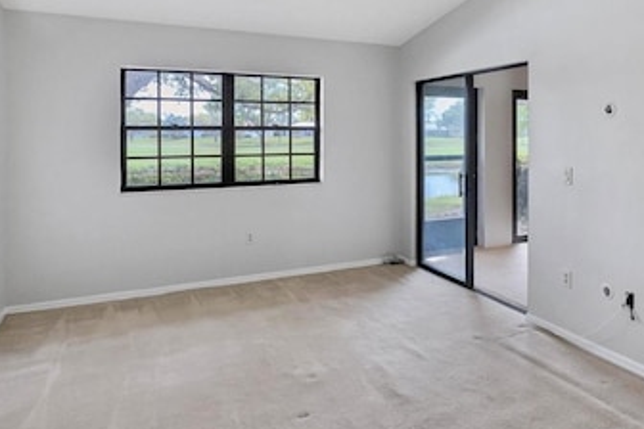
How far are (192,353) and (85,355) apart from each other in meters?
0.73

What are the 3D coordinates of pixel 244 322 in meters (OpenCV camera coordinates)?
(-0.59, 0.86, 4.44)

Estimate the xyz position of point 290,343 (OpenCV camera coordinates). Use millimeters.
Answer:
(-191, 926, 3944)

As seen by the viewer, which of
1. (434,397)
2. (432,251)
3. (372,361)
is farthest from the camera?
(432,251)

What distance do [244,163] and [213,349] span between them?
7.26 ft

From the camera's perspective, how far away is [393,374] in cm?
335

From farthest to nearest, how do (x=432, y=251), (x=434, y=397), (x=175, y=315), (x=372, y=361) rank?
(x=432, y=251), (x=175, y=315), (x=372, y=361), (x=434, y=397)

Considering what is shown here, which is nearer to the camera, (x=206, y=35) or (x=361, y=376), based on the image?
(x=361, y=376)

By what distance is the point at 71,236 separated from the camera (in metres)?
5.05

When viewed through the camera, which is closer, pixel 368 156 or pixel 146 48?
pixel 146 48

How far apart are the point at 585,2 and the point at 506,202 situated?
3980 mm

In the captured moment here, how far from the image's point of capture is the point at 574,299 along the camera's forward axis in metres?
3.61

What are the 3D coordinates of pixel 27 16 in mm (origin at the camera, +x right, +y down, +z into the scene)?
(-2486, -1740, 4690)

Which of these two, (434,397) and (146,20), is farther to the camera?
(146,20)

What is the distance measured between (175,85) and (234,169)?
102 cm

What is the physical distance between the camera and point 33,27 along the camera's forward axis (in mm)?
4718

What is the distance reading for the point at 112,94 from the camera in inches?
196

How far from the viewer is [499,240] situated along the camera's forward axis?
22.6 feet

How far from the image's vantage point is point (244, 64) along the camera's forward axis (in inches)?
210

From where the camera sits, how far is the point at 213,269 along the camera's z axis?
18.1ft

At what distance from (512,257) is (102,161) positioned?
464 cm

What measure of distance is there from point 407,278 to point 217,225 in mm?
2046

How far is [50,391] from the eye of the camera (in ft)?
11.3
